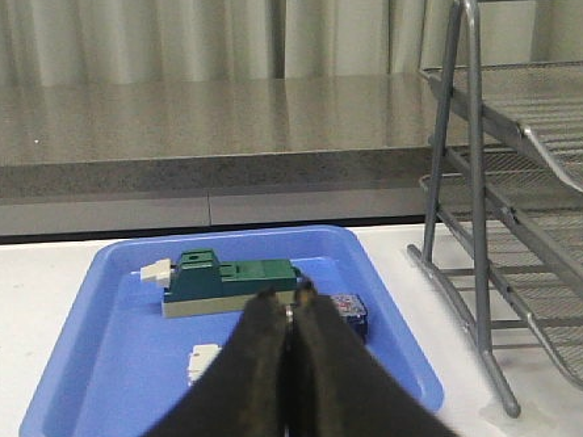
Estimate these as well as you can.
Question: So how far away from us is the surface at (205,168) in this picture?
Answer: 0.737 m

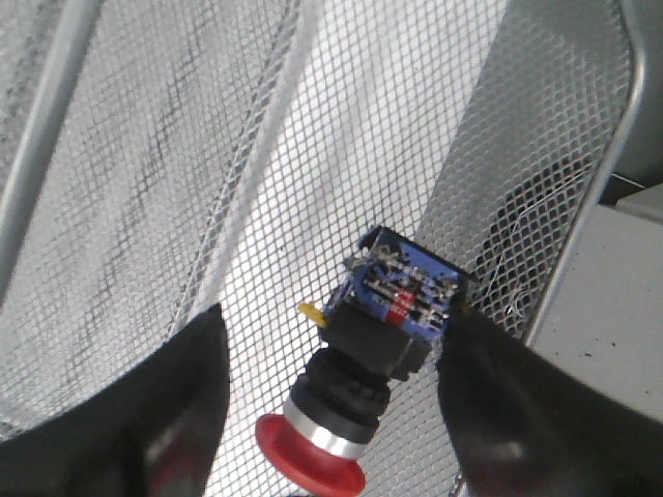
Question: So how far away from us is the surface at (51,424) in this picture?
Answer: 0.070 m

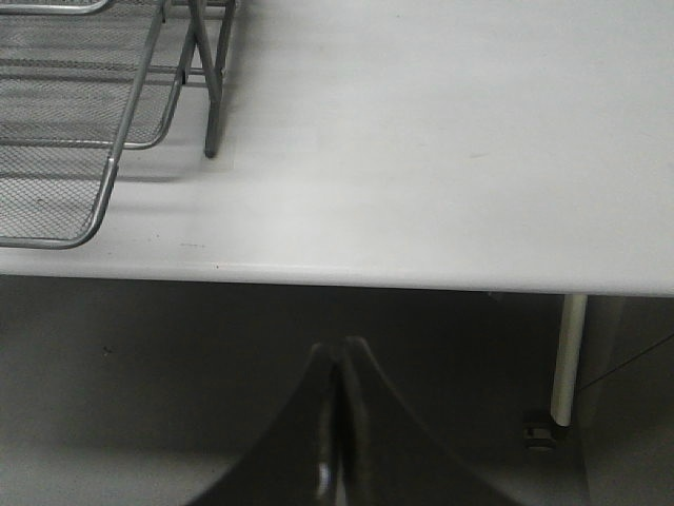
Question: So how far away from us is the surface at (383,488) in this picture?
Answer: 0.062 m

